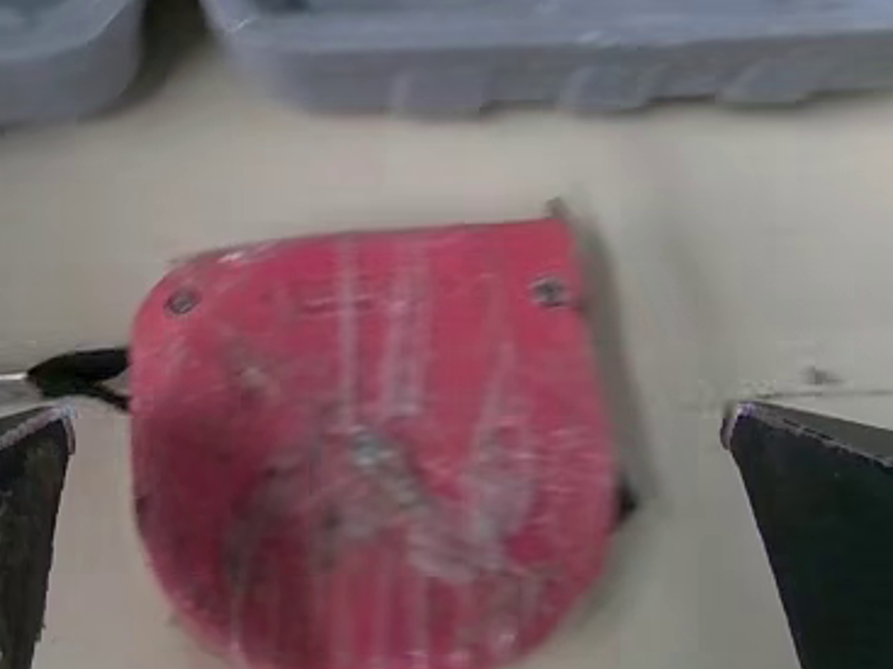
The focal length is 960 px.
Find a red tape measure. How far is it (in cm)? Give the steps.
Location: (371, 448)
Edge pixels: (132, 492), (612, 436)
Size in the image = sqrt((612 - 132)**2 + (492 - 436)**2) = 483 px
Physical size ~ 6.1 cm
Distance = focal length * physical size / size in the image = 960 * 6.1 / 483 = 12.1 cm
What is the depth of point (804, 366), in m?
0.14
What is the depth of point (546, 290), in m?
0.13
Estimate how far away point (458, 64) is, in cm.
14.0
